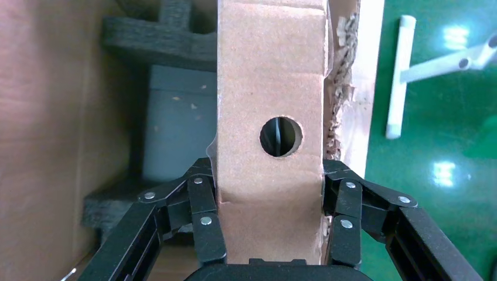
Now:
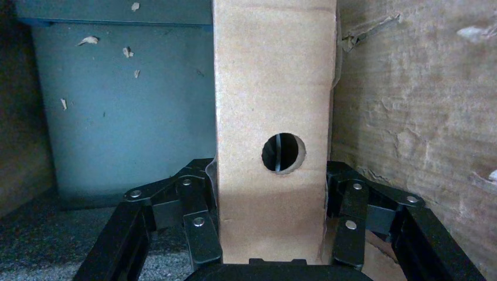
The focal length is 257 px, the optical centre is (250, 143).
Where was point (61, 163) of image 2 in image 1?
[147, 161]
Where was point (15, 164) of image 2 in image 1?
[128, 157]
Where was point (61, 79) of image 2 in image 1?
[157, 116]
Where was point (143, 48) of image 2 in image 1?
[202, 105]
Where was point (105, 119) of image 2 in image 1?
[175, 139]
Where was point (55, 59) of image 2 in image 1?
[157, 106]
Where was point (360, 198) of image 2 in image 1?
on the gripper
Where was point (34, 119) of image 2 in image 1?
[140, 135]
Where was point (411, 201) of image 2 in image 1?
on the gripper
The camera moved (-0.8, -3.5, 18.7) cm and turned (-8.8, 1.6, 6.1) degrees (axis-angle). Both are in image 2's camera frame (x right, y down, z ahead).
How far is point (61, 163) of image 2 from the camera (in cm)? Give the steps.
In image 1: (147, 161)
Lens distortion: small
Without the rotation = (147, 161) rotated by (8.8, -1.6, -6.1) degrees = (139, 133)
Disparity in x = 139 - 61 = 78 px
Pixels from centre = 139 - 250 = -111 px
Depth = (focal length * move right - pixels from centre * move ahead) / disparity = (257 * (-0.8) - (-111) * 18.7) / 78 = (-205.6 - (-2075.7)) / 78 = 1870.1 / 78 = 24.0 cm
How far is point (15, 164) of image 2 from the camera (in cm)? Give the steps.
In image 1: (128, 157)
Lens distortion: small
Without the rotation = (128, 157) rotated by (8.8, -1.6, -6.1) degrees = (119, 131)
Disparity in x = 119 - 15 = 104 px
Pixels from centre = 119 - 250 = -131 px
Depth = (focal length * move right - pixels from centre * move ahead) / disparity = (257 * (-0.8) - (-131) * 18.7) / 104 = (-205.6 - (-2449.7)) / 104 = 2244.1 / 104 = 21.6 cm
